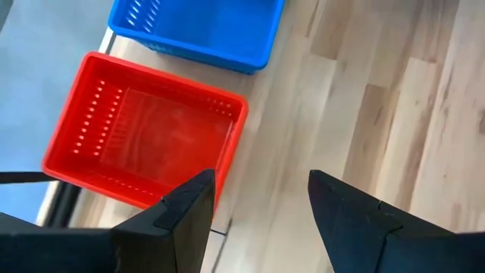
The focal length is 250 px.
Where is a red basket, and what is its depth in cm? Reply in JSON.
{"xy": [148, 130], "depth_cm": 28.9}
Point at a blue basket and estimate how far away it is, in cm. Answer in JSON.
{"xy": [217, 32], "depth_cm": 31.1}
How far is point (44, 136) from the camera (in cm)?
122.0
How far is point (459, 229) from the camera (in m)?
0.292
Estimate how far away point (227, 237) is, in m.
0.306
